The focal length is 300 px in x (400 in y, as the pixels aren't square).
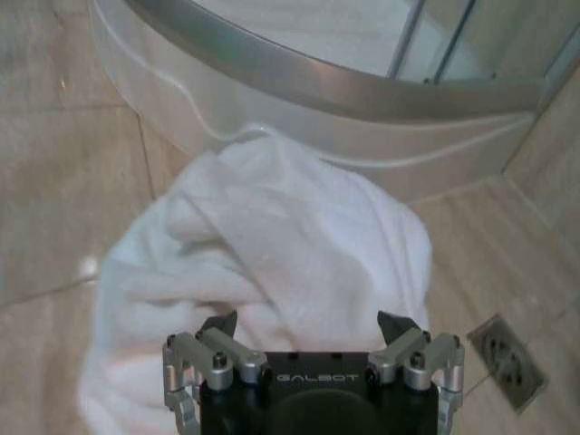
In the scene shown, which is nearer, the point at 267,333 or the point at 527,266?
the point at 267,333

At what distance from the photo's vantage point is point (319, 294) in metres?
0.256

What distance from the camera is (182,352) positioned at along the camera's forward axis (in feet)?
0.448

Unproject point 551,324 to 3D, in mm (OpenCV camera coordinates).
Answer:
(430, 127, 489)

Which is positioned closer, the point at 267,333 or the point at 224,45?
the point at 267,333

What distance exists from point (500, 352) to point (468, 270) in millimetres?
113

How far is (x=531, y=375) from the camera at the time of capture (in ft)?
1.383

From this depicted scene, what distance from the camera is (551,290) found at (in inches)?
21.10

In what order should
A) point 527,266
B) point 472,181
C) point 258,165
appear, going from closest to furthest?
point 258,165
point 527,266
point 472,181

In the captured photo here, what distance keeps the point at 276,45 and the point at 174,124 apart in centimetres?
20.4

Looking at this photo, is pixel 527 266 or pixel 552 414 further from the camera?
pixel 527 266

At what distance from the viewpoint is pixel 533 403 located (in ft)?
1.296

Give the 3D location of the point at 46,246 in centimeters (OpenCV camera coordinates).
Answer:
(-30.1, 2.1, 36.1)

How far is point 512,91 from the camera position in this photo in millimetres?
560

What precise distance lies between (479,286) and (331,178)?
0.341 metres

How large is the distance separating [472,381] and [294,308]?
0.992 feet

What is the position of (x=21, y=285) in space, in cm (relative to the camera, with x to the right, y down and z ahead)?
(-30.3, 5.2, 33.1)

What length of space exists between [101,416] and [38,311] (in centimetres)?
16.0

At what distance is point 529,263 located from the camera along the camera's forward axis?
1.863 feet

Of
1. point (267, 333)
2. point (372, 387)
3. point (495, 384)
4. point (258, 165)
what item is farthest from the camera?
point (495, 384)

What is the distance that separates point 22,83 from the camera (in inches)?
20.08

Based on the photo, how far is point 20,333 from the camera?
305 mm

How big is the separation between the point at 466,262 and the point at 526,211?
273 mm
